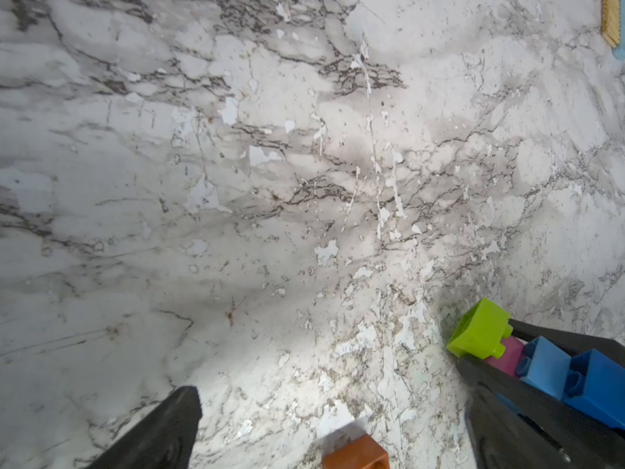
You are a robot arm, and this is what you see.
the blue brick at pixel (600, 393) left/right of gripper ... Right.
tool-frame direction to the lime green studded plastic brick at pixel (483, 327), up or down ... Down.
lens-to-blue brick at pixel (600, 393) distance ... 146 mm.
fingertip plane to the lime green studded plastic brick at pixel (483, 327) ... 71 mm.
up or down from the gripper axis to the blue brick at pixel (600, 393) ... Down.
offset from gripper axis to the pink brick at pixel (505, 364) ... 110 mm right / 55 mm down.
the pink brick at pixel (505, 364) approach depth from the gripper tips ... 60 mm.
